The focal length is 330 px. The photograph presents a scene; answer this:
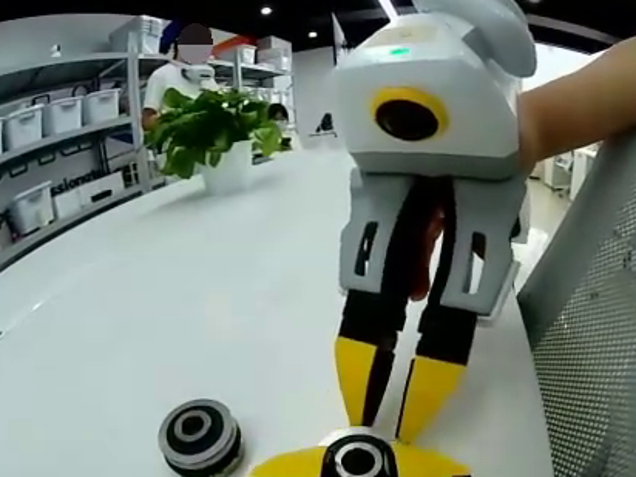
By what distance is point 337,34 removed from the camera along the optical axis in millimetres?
1789

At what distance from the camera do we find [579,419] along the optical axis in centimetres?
12.1

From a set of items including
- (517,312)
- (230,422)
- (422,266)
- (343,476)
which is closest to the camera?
(343,476)

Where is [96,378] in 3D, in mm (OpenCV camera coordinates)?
(-177, 94, 193)

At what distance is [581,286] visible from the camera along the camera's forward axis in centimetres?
17.6

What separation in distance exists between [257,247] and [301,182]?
44.2 cm

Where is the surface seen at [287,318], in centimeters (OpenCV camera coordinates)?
(-2.4, 6.0, 24.4)

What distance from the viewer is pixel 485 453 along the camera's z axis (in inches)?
4.39

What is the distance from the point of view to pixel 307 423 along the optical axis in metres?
0.147

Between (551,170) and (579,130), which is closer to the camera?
(579,130)

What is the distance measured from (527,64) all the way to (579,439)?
193mm

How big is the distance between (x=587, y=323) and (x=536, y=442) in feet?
0.323

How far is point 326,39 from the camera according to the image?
5.104m

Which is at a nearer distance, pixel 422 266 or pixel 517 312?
pixel 422 266

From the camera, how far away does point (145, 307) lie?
0.290 metres

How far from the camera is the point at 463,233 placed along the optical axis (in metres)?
0.128

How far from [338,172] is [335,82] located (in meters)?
0.844

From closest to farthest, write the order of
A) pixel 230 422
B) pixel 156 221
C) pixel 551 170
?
pixel 230 422, pixel 156 221, pixel 551 170

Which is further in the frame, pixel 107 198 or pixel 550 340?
pixel 107 198

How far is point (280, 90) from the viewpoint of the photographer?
4287 mm

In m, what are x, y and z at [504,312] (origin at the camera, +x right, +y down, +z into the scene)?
(0.142, 0.053, 0.217)

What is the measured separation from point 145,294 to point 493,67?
35.6cm

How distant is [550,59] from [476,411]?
20.517ft
